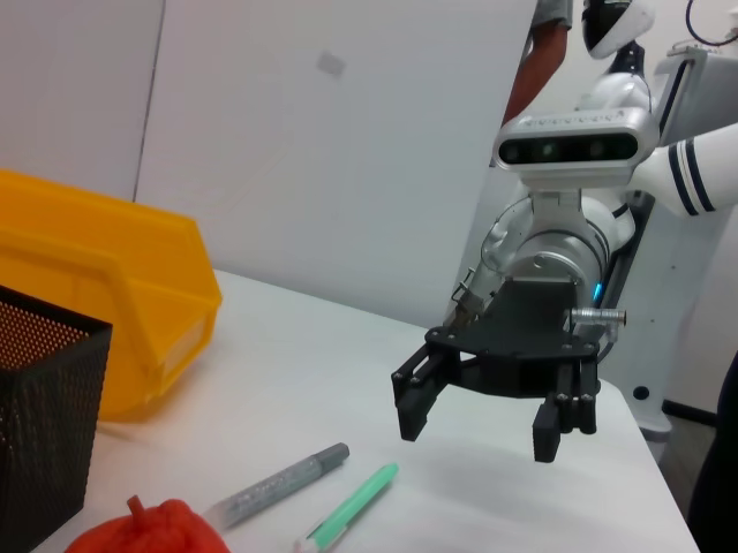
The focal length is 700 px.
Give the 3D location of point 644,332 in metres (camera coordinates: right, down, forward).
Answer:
(0.796, 0.151, 1.995)

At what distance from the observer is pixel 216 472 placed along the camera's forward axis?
446 millimetres

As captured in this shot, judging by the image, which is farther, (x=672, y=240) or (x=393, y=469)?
(x=672, y=240)

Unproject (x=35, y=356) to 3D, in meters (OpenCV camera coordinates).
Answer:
(-0.169, 0.040, 0.368)

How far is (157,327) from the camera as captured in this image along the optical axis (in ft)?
1.824

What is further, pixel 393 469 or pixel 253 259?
pixel 253 259

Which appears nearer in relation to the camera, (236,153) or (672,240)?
(236,153)

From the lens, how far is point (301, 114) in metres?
0.808

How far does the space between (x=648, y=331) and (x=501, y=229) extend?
0.501 m

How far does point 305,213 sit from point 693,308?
4.999 feet

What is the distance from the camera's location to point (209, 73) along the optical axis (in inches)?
31.60

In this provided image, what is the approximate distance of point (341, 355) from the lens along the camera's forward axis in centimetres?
68.2

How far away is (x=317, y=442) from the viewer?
51.1 centimetres

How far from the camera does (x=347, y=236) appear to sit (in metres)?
0.842

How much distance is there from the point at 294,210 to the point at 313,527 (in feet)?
1.615

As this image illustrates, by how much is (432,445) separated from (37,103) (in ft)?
1.625

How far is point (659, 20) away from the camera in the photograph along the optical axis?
228.1 centimetres

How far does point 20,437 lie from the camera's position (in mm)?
305

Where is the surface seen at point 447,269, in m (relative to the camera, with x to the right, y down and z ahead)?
(0.104, -0.012, 0.846)

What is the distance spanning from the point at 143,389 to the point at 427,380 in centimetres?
18.4

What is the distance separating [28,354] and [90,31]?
413 millimetres

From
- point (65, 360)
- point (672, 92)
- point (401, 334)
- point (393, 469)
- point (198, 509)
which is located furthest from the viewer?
point (672, 92)

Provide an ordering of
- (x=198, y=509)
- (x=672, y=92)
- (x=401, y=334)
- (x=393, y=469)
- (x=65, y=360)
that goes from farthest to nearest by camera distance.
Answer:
(x=672, y=92), (x=401, y=334), (x=393, y=469), (x=198, y=509), (x=65, y=360)
